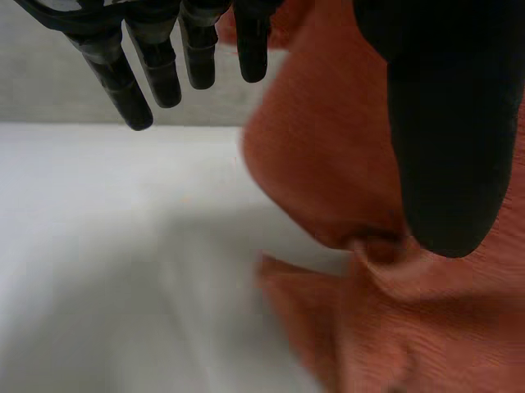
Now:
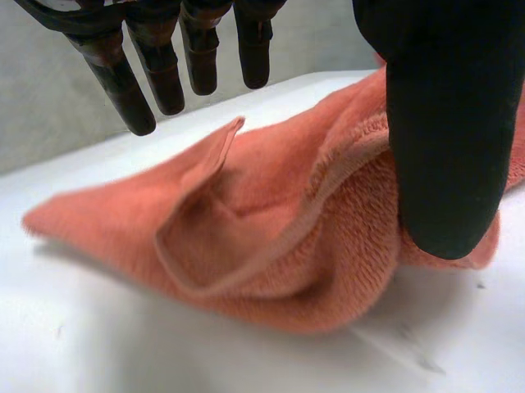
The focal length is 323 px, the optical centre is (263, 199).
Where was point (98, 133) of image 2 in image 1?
[164, 120]
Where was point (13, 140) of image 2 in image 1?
[91, 102]
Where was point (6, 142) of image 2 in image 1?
[85, 102]
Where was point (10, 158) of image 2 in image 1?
[82, 116]
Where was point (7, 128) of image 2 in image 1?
[91, 90]
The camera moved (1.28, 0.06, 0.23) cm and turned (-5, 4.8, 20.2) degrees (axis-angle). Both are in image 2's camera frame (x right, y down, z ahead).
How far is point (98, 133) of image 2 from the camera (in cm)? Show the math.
Match in image 1: (164, 120)
Lens distortion: small
With the camera's turn undone = (164, 120) rotated by (5, -4.8, -20.2) degrees = (104, 133)
Disparity in x = 104 - 98 = 6 px, too small to triangulate
Depth by eye ~ 64.7 cm
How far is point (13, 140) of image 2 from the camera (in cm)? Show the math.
Match in image 1: (91, 102)
Lens distortion: small
With the camera's turn undone = (91, 102) rotated by (5, -4.8, -20.2) degrees = (20, 141)
Disparity in x = 20 - 13 = 7 px, too small to triangulate
Depth by eye ~ 56.2 cm
